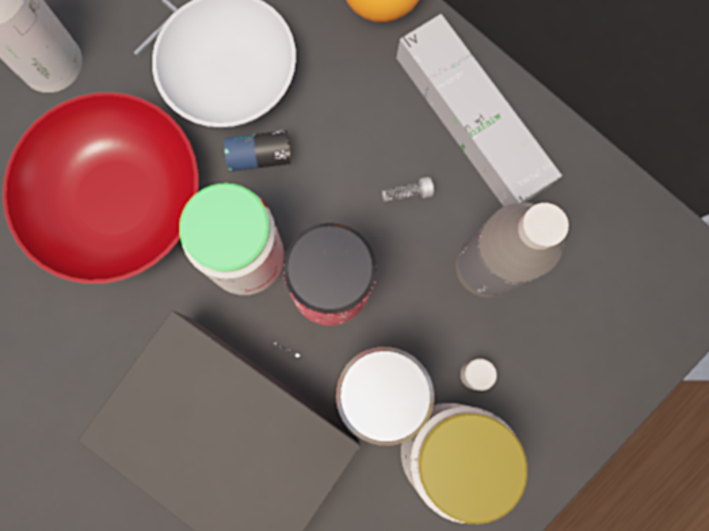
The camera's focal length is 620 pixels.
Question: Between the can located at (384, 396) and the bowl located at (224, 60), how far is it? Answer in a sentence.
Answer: The 3D distance between the bowl located at (224, 60) and the can located at (384, 396) comes to 38.1 centimeters.

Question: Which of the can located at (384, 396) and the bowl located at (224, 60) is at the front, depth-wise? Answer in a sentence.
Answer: Of the can located at (384, 396) and the bowl located at (224, 60), the camera is closer to the can.

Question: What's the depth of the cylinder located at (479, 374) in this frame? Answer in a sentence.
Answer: The scene depth at the cylinder located at (479, 374) is 56.5 centimeters.

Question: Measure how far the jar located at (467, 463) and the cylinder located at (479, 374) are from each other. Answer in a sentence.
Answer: Between the jar located at (467, 463) and the cylinder located at (479, 374), the distance is 10.4 centimeters.

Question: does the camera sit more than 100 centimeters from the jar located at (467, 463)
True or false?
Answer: False.

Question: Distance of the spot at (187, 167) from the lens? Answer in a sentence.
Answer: The image puts the spot at (187, 167) at a depth of 58.5 centimeters.

